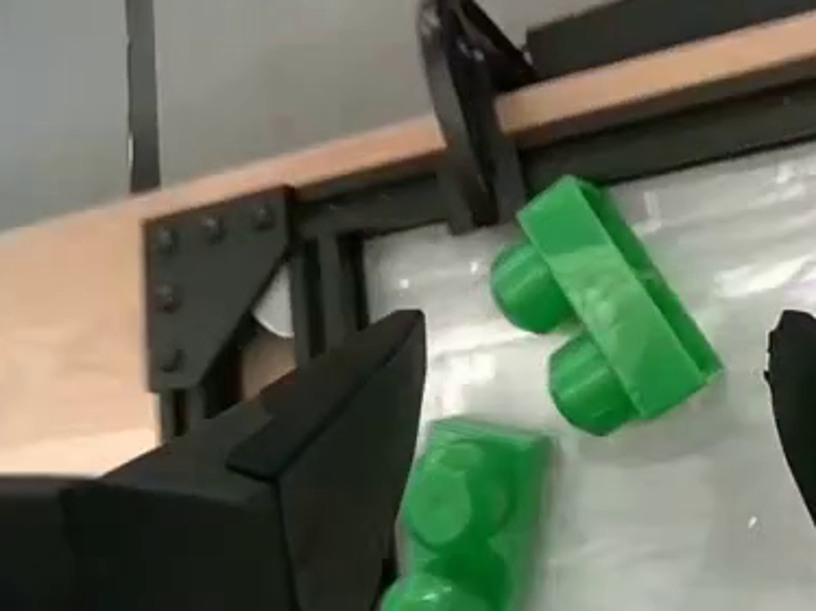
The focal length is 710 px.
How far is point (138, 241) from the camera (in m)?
0.290
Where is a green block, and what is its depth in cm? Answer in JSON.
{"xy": [579, 273], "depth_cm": 19.5}
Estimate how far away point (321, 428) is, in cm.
7.0
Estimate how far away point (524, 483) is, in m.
0.202
